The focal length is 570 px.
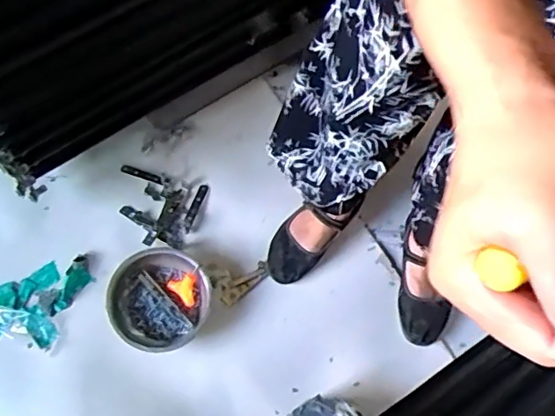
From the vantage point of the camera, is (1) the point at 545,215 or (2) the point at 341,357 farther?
(2) the point at 341,357

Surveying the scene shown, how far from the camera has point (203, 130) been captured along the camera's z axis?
3.946ft

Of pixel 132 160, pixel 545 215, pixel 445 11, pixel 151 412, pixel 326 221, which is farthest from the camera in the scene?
pixel 132 160

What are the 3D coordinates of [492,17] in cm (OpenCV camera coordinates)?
(8.1, -7.2, 22.1)

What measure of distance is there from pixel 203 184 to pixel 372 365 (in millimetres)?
476

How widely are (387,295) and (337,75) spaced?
0.48 metres

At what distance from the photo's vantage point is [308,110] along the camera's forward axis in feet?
3.18

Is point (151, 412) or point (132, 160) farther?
point (132, 160)

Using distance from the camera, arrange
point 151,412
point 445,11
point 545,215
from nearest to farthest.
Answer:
point 545,215
point 445,11
point 151,412

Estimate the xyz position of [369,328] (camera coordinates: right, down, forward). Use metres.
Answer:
(0.169, 0.221, 1.054)

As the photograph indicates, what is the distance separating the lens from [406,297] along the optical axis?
1072 mm

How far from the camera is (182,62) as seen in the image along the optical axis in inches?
41.68

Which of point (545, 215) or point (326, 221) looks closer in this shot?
point (545, 215)

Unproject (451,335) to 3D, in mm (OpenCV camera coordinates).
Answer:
(317, 233, 1061)

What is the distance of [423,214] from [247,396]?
1.425 ft

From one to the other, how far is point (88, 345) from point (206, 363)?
21.9 cm

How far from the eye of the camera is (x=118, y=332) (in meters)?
0.97

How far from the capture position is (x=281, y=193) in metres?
1.22

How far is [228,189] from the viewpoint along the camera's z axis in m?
1.17

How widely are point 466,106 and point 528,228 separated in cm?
6.3

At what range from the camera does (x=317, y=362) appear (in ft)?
3.32

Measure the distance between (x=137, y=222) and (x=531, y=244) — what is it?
965mm

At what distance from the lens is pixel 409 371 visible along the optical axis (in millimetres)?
1031
